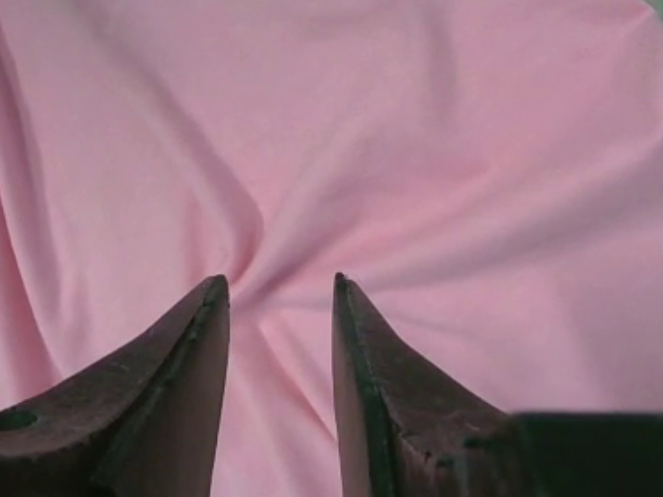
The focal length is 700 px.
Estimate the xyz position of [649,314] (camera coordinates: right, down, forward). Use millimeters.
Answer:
(110, 23, 249)

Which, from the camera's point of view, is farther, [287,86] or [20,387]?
[20,387]

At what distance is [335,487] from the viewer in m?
0.299

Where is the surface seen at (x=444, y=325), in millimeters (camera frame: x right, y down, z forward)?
(43, 29, 273)

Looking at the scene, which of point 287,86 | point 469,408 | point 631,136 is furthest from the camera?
point 287,86

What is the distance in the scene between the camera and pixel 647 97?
0.233 meters

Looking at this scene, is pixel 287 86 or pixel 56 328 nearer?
pixel 287 86

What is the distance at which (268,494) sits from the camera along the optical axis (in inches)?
12.19

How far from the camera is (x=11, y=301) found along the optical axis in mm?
340

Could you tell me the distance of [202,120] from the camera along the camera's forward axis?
0.291m

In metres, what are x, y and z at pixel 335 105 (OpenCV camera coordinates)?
(0.002, -0.056, 0.272)

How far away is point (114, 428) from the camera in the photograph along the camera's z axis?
7.3cm

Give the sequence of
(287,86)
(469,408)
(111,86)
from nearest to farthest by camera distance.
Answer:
(469,408), (287,86), (111,86)

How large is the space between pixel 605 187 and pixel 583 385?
7.2 centimetres

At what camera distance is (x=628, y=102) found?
236 mm

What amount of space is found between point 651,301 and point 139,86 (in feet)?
0.719

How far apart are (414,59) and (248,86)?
69mm

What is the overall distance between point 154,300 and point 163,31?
0.118 metres

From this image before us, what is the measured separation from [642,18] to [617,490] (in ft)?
0.763

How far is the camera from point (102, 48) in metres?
0.301

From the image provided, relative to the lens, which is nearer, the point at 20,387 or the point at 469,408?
the point at 469,408

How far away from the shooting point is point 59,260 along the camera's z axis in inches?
12.89

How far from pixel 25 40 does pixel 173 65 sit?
8.0cm
